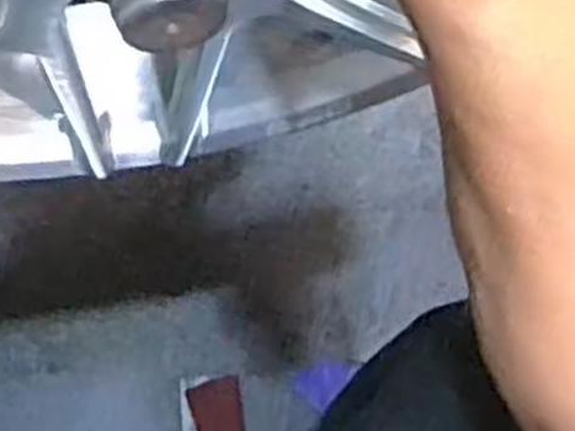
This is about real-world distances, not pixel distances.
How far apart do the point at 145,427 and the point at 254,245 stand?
0.211 metres

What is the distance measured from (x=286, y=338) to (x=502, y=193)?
0.669m

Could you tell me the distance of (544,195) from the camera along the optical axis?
0.279m

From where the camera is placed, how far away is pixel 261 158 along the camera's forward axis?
1.010 m

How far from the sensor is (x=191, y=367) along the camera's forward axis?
0.919 meters

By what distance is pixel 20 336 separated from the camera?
35.58 inches

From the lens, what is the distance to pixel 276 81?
0.548 metres

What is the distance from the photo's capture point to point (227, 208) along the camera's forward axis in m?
0.990

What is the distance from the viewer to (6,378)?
887 mm

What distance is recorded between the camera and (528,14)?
24.1cm

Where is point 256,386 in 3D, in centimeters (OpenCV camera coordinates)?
(-3.2, 15.9, 91.3)

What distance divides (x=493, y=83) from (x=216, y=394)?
695mm

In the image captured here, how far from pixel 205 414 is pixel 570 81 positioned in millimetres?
690

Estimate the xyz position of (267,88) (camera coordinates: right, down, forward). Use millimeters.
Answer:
(-13, -71, 547)

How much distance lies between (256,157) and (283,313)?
6.64 inches

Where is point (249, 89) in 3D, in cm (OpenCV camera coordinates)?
(-2.3, -7.1, 54.8)

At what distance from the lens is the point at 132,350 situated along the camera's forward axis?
921 millimetres
